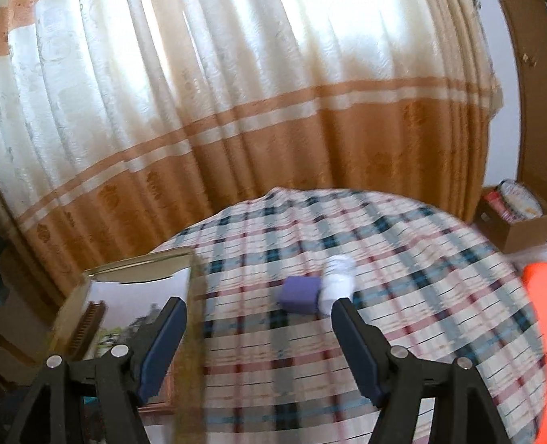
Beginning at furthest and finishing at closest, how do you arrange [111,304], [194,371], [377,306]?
[111,304]
[377,306]
[194,371]

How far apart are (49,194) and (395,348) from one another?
3.366 feet

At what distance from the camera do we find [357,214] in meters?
0.361

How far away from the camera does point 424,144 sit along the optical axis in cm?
64.8

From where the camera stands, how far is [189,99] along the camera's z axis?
51.6cm

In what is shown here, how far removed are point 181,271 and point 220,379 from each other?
0.562 ft

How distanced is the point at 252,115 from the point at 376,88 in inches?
13.50

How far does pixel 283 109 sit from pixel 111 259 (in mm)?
740

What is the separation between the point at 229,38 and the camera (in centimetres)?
43.4

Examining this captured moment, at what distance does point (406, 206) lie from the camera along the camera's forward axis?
1.125 feet

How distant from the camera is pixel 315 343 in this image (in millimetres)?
209

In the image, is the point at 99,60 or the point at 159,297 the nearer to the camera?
the point at 159,297

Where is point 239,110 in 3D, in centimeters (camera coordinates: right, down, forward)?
(-7.4, -25.6, 52.4)

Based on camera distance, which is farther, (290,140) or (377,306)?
(290,140)

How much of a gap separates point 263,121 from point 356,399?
0.544 metres

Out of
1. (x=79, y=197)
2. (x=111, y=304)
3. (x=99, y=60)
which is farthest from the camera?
(x=79, y=197)

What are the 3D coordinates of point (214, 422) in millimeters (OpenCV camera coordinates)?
(-48, 170, 154)

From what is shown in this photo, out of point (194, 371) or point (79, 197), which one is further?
point (79, 197)

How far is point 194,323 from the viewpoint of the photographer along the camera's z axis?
221 mm

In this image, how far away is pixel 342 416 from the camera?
0.467ft

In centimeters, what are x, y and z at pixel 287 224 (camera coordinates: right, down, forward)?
(2.2, 0.3, 38.2)

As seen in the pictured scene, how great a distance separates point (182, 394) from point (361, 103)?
699 mm

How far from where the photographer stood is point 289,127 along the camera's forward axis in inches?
21.41
